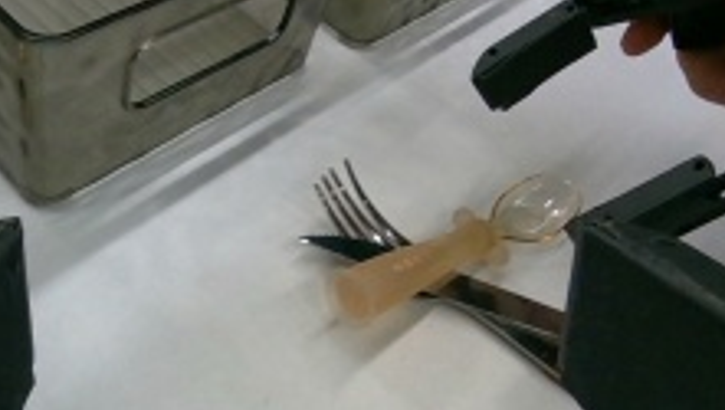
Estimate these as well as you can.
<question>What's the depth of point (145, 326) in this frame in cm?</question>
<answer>22.3 centimetres</answer>
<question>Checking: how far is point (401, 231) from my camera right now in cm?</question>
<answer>28.7 centimetres</answer>
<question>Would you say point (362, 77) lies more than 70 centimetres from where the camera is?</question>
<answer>nope</answer>
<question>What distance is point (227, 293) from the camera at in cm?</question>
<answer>24.1 centimetres</answer>
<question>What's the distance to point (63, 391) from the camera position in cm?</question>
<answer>20.0 centimetres</answer>
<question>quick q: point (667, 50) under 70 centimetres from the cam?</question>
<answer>yep</answer>
